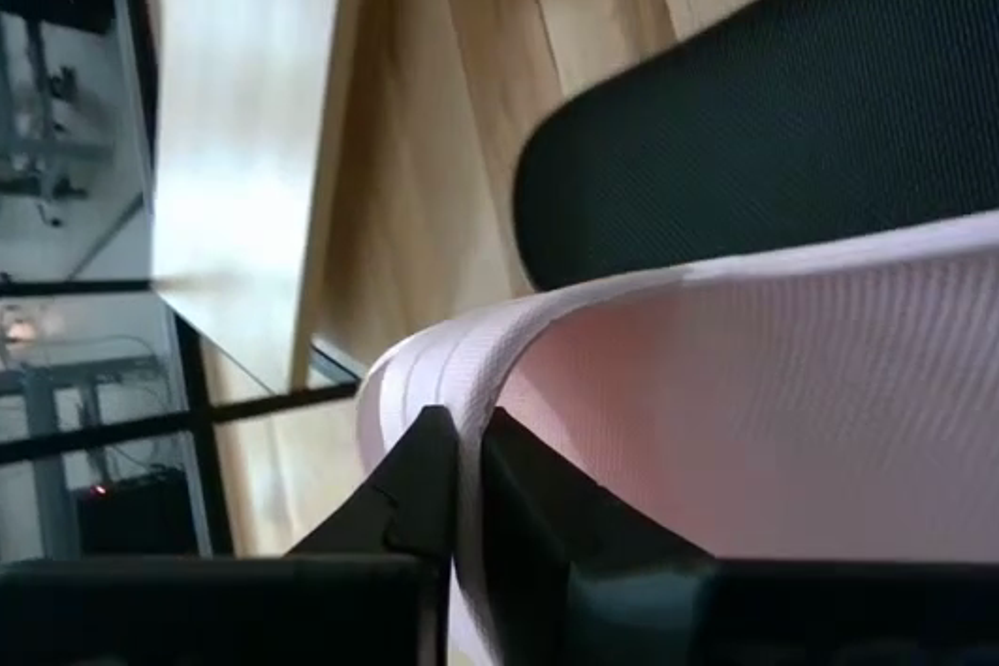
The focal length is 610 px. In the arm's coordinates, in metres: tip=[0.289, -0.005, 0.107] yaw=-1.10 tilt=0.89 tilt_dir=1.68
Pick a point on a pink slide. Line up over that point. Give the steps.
Pink slide: at (772, 390)
Where the gripper would land: (593, 411)
Offset right in the image ≈ 0.027 m
Offset up in the image ≈ 0.005 m
Image right, in the arm's axes = (cos(yaw), sin(yaw)) = (cos(-1.10), sin(-1.10)) = (0.454, -0.891)
Image up, in the arm's axes = (-sin(yaw), cos(yaw)) = (0.891, 0.454)
Move = offset right · image right + offset up · image up = 0.027 · (0.454, -0.891) + 0.005 · (0.891, 0.454) = (0.017, -0.022) m
Goal = tip + move = (0.289, -0.005) + (0.017, -0.022) = (0.306, -0.027) m
Length of the move = √(0.017² + (-0.022)²) = 0.028 m
Already lined up (within 0.02 m)? 0.028 ≥ 0.02, so no
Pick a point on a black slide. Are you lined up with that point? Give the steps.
Black slide: at (813, 128)
Where the gripper would land: (593, 411)
Offset right in the image ≈ 0.021 m
Offset up in the image ≈ 0.068 m
Image right, in the arm's axes = (cos(yaw), sin(yaw)) = (cos(-1.10), sin(-1.10)) = (0.454, -0.891)
Image up, in the arm's axes = (-sin(yaw), cos(yaw)) = (0.891, 0.454)
Move = offset right · image right + offset up · image up = 0.021 · (0.454, -0.891) + 0.068 · (0.891, 0.454) = (0.070, 0.012) m
Goal = tip + move = (0.289, -0.005) + (0.070, 0.012) = (0.359, 0.007) m
Length of the move = √(0.070² + 0.012²) = 0.071 m
Lined up (within 0.02 m)? 0.071 ≥ 0.02, so no
